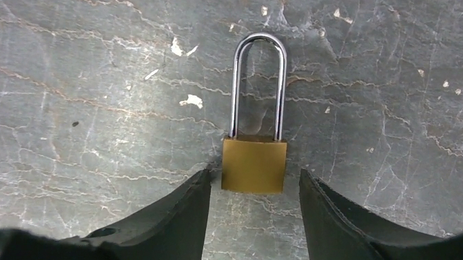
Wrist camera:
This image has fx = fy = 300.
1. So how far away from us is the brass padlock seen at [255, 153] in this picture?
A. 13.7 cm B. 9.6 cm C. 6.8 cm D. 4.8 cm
A.
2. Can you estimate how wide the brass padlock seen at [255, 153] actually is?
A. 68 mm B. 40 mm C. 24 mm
C.
